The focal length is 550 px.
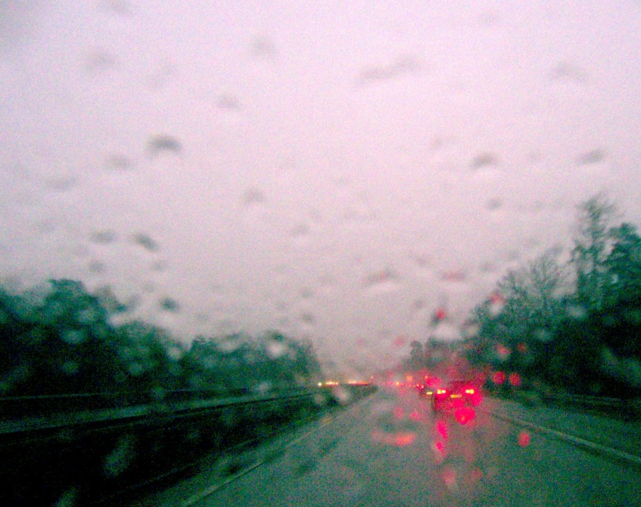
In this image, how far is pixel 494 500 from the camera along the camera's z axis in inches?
240

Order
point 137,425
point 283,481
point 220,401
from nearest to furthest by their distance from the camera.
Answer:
point 283,481
point 137,425
point 220,401

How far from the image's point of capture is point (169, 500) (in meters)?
7.17

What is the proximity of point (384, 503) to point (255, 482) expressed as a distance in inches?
99.2

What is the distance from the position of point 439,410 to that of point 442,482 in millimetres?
15118

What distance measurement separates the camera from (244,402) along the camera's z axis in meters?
17.9

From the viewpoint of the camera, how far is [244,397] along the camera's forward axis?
17.9 meters

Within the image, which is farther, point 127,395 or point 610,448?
point 610,448

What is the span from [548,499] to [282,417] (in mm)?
13862

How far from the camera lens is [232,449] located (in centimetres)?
1214

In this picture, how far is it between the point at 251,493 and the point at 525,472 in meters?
4.28

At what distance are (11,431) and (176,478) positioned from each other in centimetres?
239

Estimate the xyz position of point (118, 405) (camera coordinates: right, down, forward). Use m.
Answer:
(-3.52, 2.66, 10.13)

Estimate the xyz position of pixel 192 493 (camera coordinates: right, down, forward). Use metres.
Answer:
(-1.73, 3.17, 7.35)

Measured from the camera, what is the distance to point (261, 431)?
1525 cm

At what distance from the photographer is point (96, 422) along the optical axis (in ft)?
33.8

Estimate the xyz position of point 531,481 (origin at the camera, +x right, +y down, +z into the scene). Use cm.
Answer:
(302, 318, 722)

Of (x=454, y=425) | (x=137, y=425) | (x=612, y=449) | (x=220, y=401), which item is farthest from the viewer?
(x=454, y=425)

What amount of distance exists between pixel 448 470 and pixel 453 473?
0.86 ft

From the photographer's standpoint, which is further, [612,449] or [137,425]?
[612,449]

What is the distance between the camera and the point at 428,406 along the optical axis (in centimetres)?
2235

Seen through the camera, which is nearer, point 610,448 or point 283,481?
point 283,481

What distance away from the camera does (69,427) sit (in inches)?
345
